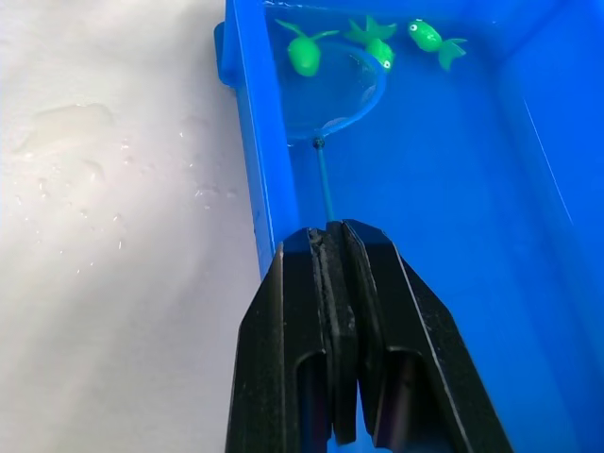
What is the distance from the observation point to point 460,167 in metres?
0.22

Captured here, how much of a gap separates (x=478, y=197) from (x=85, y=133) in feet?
0.71

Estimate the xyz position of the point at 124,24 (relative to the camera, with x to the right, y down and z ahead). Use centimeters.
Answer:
(-10.7, -11.7, 21.9)

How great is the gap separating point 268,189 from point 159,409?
0.12 m

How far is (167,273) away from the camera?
0.18 meters

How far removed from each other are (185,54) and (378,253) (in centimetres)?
20.1

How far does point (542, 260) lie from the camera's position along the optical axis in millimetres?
211

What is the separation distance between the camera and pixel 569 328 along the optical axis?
0.658 feet

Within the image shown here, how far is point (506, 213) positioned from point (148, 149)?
203 millimetres

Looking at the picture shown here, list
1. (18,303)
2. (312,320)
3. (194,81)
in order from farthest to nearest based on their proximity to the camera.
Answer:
1. (194,81)
2. (18,303)
3. (312,320)

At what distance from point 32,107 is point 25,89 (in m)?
0.01

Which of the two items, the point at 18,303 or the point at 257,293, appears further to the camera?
the point at 18,303

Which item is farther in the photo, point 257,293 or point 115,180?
point 115,180

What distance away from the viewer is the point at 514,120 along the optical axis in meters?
0.23

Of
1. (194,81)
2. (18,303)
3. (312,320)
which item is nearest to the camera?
(312,320)

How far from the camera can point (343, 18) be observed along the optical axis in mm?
212

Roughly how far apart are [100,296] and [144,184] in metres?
0.06

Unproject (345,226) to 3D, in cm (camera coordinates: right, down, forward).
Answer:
(0.9, 0.1, 8.5)

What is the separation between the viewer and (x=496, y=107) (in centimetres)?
23.8

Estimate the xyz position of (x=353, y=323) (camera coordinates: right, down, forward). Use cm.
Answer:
(0.8, 1.7, 6.3)

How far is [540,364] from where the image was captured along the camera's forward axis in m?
0.19

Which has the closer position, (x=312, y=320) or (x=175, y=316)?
(x=312, y=320)

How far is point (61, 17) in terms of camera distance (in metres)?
0.21
